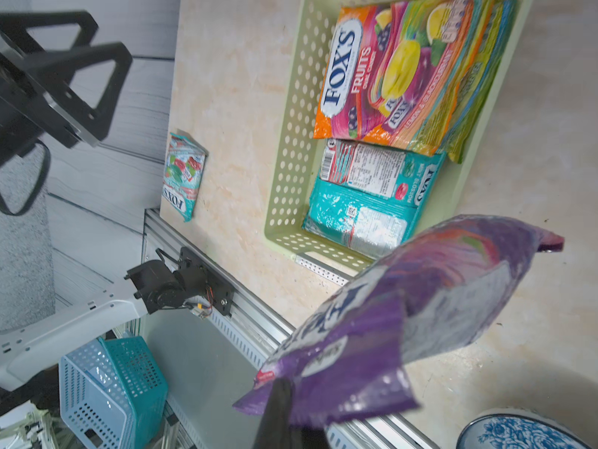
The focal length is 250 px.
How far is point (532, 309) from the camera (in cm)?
25.3
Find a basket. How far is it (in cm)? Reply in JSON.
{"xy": [117, 404], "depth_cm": 63.9}
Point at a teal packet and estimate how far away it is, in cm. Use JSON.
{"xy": [185, 153], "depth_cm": 56.4}
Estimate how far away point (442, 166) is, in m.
0.283
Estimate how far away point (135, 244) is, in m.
0.774
